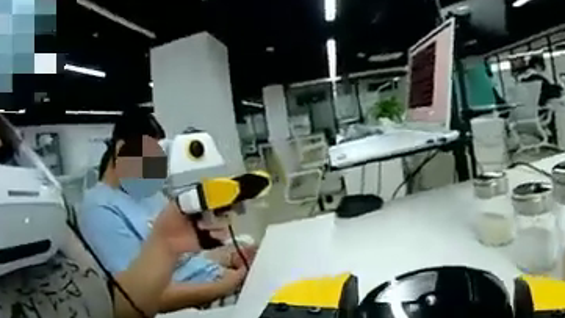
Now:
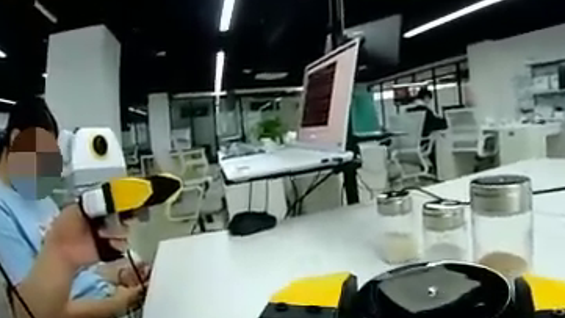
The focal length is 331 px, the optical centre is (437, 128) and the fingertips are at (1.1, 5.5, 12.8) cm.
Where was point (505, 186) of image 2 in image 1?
out of view
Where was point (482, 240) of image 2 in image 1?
out of view
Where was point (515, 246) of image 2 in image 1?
out of view
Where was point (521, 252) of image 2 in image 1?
out of view
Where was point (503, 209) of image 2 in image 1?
out of view
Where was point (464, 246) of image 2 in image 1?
[552, 232]
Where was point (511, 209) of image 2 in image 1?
out of view
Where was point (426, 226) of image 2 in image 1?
[517, 210]
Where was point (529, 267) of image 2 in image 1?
out of view
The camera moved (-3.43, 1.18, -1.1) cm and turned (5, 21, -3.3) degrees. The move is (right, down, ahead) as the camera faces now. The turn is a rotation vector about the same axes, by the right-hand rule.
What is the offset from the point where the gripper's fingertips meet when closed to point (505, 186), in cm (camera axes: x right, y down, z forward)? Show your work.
Match in image 1: out of view, so can't triangulate
Depth by eye ≈ 26.5 cm
Right of the camera ≈ 5.5 cm
Down from the camera ≈ 4.8 cm
Offset = (right, down, depth) − fingertips = (5.5, 4.8, 26.5) − (1.1, 5.5, 12.8) = (4.4, -0.7, 13.7) cm
Is that point where the fingertips would close? no
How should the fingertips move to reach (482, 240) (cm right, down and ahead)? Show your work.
Match in image 1: out of view, so can't triangulate
Depth by eye ≈ 27.5 cm
Right of the camera ≈ 3.9 cm
Down from the camera ≈ 9.8 cm
Offset = (right, down, depth) − fingertips = (3.9, 9.8, 27.5) − (1.1, 5.5, 12.8) = (2.8, 4.3, 14.7) cm
Is that point where the fingertips would close? no
